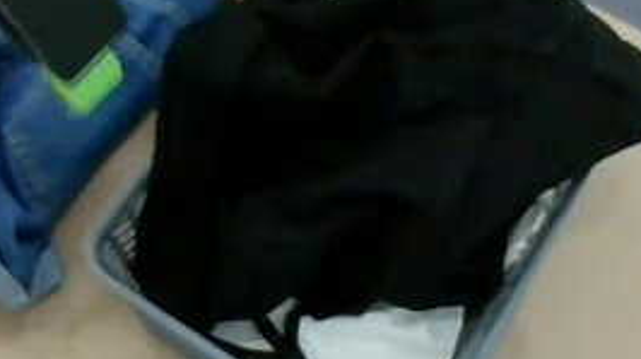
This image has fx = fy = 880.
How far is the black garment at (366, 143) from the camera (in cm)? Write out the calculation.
True size ≈ 22.8 cm
Edge pixels: (225, 4), (501, 276)
Apparent size = √((501 − 225)² + (276 − 4)²) = 388 px
Depth = focal length × true size / apparent size = 880 × 22.8 / 388 = 51.7 cm
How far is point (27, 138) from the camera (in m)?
0.546
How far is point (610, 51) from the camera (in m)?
0.481
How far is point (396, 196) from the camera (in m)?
0.456
